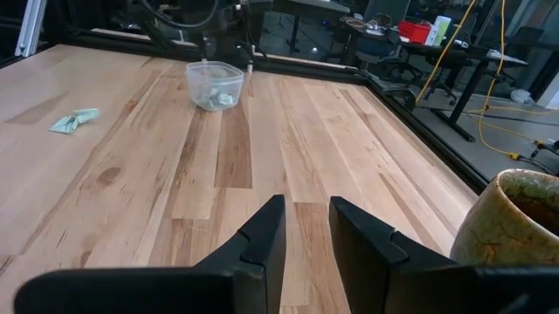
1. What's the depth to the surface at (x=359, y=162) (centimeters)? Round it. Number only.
42
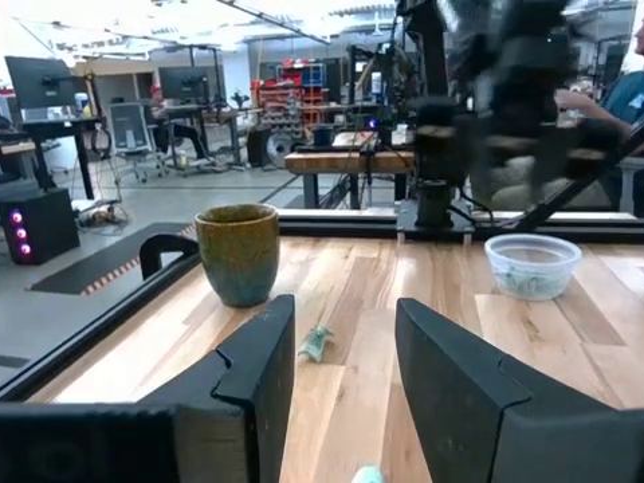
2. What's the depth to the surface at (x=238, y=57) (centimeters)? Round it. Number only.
516
